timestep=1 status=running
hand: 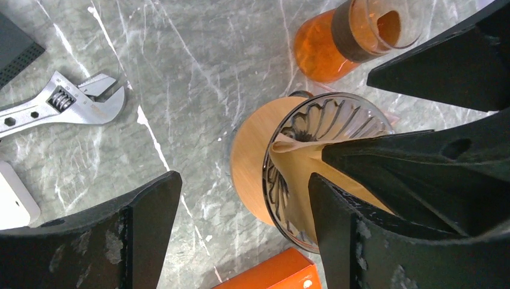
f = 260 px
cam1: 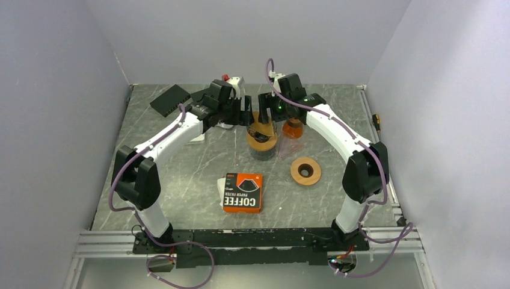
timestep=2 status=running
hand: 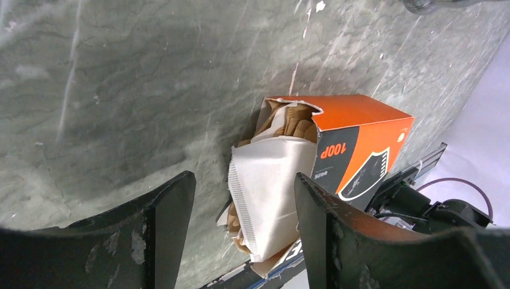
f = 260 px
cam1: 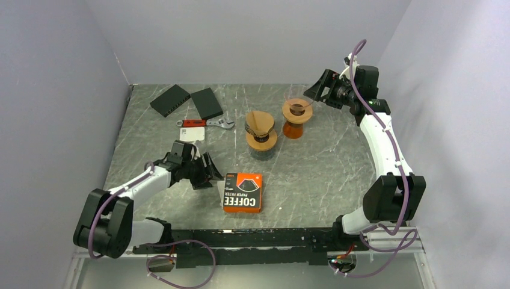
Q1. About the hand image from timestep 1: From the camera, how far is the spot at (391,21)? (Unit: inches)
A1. 11.2 inches

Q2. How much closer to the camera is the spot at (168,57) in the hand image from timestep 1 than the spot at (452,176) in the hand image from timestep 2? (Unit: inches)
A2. 15.5 inches

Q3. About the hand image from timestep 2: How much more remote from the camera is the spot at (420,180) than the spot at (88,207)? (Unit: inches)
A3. 22.0 inches

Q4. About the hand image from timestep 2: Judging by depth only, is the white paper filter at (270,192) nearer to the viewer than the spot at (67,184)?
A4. no

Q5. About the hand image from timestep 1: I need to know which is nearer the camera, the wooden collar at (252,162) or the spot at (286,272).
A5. the wooden collar at (252,162)

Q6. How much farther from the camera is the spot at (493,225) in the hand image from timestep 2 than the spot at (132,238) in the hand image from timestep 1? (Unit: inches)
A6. 13.4 inches

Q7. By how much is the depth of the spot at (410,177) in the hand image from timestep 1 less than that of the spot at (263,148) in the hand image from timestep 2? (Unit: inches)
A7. 1.6 inches

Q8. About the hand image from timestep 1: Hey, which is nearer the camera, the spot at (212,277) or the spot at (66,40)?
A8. the spot at (66,40)

